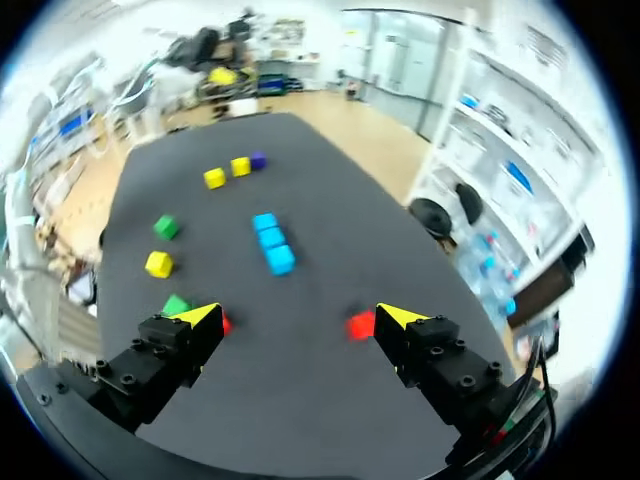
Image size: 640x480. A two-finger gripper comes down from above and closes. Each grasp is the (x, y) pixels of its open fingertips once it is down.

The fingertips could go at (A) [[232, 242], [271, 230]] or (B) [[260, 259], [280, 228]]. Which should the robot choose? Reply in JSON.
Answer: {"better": "B", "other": "finger_hits_object"}

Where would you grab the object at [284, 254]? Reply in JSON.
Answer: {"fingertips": [[256, 250], [287, 241]]}

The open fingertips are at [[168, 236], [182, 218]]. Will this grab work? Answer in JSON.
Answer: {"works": false, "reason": "finger_hits_object"}

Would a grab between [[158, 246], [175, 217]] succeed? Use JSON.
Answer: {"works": true}

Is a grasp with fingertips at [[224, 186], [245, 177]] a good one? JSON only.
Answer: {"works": false, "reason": "misses"}

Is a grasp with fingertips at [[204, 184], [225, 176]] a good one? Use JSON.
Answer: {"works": true}

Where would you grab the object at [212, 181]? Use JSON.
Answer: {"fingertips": [[200, 187], [230, 176]]}

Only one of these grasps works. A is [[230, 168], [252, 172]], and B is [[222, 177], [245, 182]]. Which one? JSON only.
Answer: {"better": "A", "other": "misses"}

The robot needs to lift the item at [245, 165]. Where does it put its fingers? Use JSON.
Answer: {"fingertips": [[229, 172], [253, 168]]}

